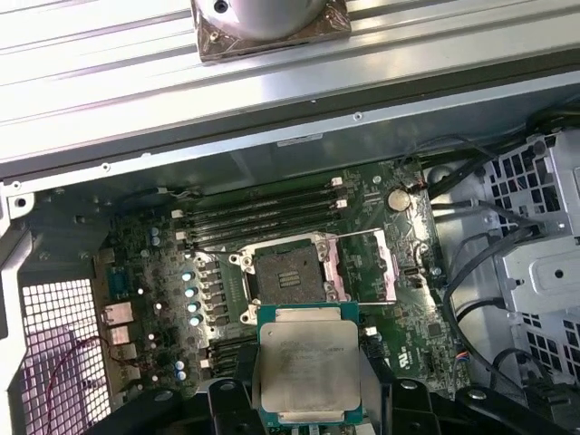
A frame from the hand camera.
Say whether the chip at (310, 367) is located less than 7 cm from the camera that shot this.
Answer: no
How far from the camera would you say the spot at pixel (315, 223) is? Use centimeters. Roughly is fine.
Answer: 33 cm
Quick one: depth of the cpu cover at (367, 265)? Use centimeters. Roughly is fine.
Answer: 33 cm
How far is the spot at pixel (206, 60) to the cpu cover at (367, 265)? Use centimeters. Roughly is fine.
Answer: 26 cm
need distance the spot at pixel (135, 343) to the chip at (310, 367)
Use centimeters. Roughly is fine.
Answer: 22 cm
